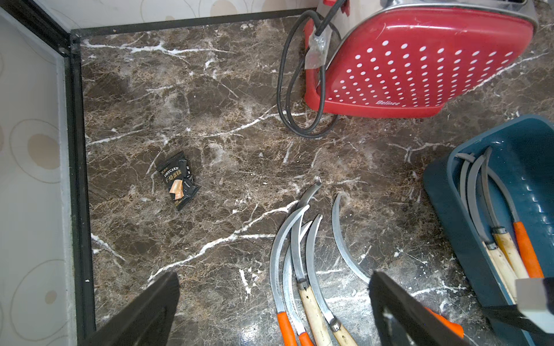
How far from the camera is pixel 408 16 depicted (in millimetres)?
209

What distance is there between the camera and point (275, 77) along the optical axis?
1.278 feet

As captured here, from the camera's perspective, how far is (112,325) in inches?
2.43

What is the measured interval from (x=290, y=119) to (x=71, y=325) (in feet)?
1.58

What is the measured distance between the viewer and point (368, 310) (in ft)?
1.09

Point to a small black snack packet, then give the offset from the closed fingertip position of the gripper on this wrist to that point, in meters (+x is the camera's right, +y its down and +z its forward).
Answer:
(178, 184), offset (-0.157, -0.032, 0.221)

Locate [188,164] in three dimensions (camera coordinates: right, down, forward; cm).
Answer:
(-15.3, -1.3, 34.3)

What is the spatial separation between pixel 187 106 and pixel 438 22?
1.229ft

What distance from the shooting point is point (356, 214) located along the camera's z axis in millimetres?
358

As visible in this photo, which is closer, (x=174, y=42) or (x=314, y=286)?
(x=314, y=286)

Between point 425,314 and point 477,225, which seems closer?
point 425,314

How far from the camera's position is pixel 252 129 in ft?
1.20

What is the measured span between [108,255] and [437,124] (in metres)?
0.65

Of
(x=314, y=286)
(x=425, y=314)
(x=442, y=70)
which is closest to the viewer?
(x=425, y=314)

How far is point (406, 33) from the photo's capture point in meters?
0.22

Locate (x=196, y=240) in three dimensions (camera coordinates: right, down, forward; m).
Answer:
(-0.130, 0.106, 0.324)

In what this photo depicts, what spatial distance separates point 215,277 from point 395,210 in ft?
1.12

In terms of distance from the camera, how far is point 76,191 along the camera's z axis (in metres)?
0.36
